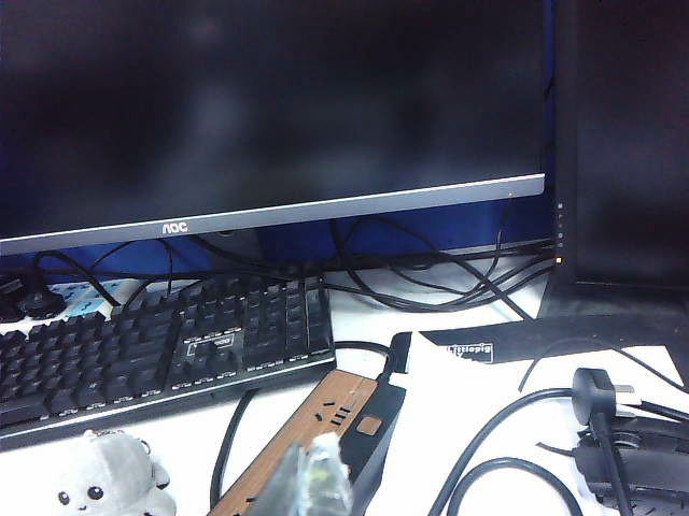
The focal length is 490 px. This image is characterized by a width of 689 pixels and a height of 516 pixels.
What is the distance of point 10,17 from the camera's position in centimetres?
35.9

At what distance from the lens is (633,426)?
0.296 metres

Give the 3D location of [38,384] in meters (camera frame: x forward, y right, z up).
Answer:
(0.429, -0.273, -0.112)

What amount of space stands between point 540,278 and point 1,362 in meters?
0.538

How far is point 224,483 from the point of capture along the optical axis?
353 millimetres

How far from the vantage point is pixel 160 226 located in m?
0.431

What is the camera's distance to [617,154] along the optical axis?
1.204 feet

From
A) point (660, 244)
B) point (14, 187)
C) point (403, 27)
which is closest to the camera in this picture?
point (403, 27)

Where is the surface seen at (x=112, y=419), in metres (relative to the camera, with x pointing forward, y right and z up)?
(0.413, -0.200, -0.137)

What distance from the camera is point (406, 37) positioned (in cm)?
34.3

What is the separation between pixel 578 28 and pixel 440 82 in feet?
0.313

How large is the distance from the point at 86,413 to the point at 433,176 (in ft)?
1.135

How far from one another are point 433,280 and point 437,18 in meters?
0.282

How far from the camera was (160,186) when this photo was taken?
417 millimetres

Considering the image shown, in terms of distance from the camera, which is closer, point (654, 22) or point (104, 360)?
point (654, 22)

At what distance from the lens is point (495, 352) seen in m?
0.419

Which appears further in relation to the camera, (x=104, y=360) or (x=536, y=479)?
(x=104, y=360)
